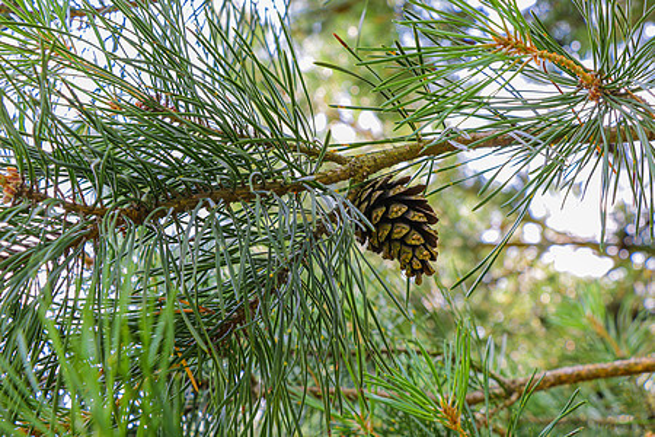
1. Does a 5cm opening suffice to grasp the pine cone at [399, 225] across its width?
yes
2. What size is the pine cone at [399, 225] along its longest edge (cm)? Round it. Use a full sentence.
Taking its longest dimension, the pine cone at [399, 225] measures about 5cm.
